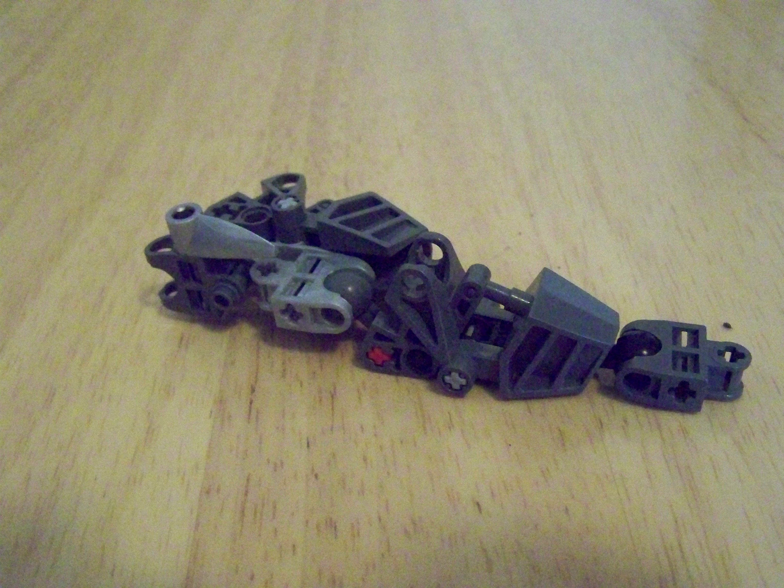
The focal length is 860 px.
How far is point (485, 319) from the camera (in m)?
0.17
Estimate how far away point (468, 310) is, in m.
0.17
